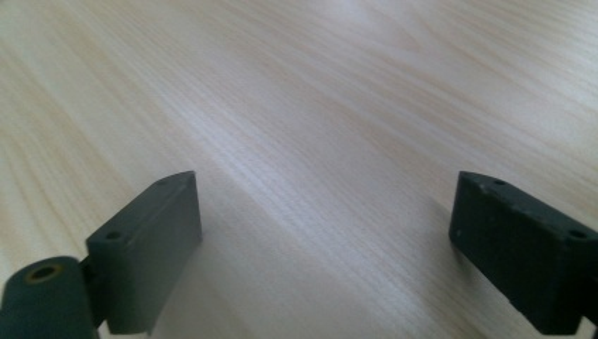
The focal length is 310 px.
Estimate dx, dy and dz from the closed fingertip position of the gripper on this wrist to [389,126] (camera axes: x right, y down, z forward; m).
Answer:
(0.028, -0.024, 0.010)

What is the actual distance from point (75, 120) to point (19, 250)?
52 mm

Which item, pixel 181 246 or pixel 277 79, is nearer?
pixel 181 246

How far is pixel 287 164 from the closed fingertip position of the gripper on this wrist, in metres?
0.016

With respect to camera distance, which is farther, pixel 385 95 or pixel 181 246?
pixel 385 95

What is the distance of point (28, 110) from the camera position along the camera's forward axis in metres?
0.125

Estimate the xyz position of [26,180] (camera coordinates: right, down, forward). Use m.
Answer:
(-0.099, 0.004, 0.110)

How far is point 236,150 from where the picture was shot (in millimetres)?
117

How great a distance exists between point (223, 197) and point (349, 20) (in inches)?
4.21

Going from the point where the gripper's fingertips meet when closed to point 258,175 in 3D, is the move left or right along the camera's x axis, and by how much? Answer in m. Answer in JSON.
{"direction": "left", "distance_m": 0.023}

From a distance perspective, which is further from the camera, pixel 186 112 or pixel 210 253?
pixel 186 112

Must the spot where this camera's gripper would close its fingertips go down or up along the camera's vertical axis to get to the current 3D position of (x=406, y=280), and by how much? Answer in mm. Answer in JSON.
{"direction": "down", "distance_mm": 28}

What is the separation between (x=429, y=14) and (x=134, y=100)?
0.147 m

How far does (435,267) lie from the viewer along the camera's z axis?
0.316ft

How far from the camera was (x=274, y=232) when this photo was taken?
10.2 cm

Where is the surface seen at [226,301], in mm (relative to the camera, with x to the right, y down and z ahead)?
(-22, 40, 92)

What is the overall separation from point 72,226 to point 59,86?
0.068 meters

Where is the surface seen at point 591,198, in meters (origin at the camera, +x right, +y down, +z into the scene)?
(0.103, 0.010, 0.107)

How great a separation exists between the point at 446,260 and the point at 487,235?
0.088 ft

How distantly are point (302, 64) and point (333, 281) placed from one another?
3.64 inches

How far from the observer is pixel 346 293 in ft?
0.304

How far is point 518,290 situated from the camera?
66 mm

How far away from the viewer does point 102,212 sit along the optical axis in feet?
0.344

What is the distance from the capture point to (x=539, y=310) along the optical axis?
0.061 meters

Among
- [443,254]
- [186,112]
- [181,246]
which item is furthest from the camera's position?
[186,112]

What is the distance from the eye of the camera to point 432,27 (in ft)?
0.493

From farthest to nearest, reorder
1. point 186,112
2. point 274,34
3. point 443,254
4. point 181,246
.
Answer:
point 274,34 > point 186,112 > point 443,254 > point 181,246
